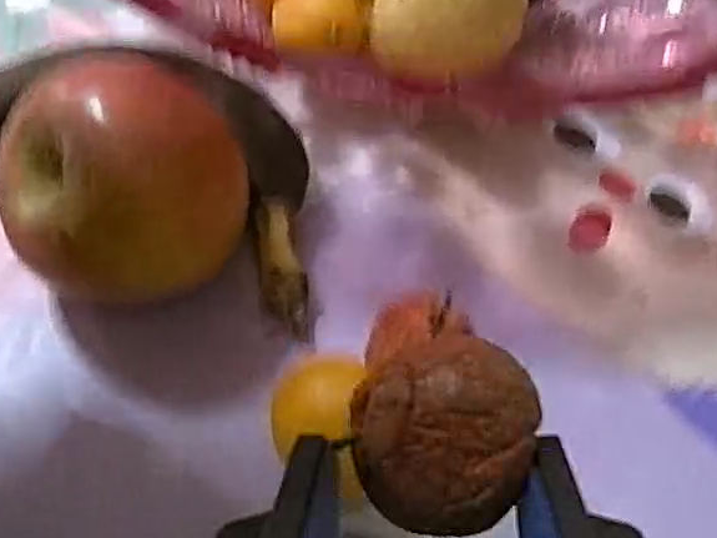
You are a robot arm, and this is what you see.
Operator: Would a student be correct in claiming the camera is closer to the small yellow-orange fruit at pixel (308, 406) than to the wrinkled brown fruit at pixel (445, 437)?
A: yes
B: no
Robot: B: no
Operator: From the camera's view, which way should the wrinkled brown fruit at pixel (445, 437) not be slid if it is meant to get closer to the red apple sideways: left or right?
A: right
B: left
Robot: A: right
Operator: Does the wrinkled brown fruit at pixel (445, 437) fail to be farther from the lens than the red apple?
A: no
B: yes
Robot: B: yes
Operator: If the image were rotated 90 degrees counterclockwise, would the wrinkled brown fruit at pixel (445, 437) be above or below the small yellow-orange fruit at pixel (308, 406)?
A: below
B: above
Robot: B: above
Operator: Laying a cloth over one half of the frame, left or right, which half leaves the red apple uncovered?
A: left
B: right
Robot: B: right
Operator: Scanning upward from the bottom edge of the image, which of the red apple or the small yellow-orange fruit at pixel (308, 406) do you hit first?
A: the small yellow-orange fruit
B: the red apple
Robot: A: the small yellow-orange fruit
